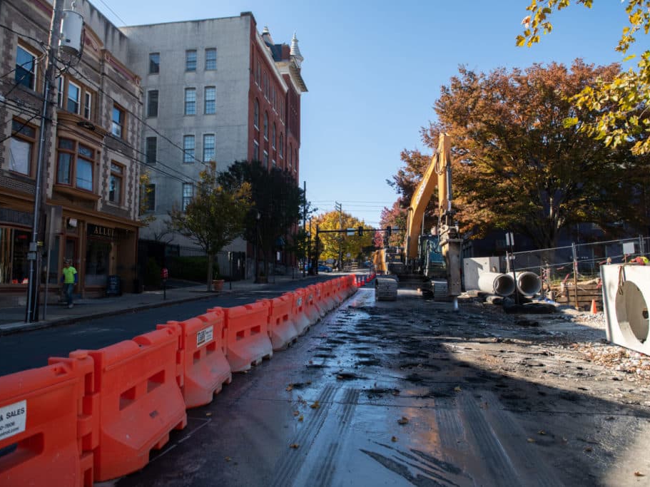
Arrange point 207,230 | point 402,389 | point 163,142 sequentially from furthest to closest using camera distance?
point 163,142
point 207,230
point 402,389

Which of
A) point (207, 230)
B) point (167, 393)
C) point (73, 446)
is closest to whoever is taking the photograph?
point (73, 446)

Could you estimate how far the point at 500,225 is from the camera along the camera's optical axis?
2562cm

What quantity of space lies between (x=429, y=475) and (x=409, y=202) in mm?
30783

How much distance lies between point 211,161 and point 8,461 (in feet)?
87.0

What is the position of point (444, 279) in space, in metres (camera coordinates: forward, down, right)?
(18.99, 1.50, 4.91)

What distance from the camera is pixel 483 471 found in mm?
3586

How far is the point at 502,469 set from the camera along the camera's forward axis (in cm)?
363

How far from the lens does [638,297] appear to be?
8052mm

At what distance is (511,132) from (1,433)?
79.4 ft

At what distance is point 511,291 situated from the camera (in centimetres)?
1715

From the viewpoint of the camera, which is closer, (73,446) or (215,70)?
(73,446)

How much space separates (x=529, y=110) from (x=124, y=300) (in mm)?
21009

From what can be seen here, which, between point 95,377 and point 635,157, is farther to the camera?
point 635,157

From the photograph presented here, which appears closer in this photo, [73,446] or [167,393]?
[73,446]

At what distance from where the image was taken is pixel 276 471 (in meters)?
3.59

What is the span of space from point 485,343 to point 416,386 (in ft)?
13.3

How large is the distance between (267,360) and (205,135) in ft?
126

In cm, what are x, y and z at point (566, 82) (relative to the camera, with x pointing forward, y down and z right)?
(2182, -765, 1148)

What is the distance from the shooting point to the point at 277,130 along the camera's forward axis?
54.8 metres

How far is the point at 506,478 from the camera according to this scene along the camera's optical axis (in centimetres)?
348

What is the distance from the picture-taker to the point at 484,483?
3387 millimetres

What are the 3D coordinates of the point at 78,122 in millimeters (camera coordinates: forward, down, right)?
(19939, -5179, -10505)
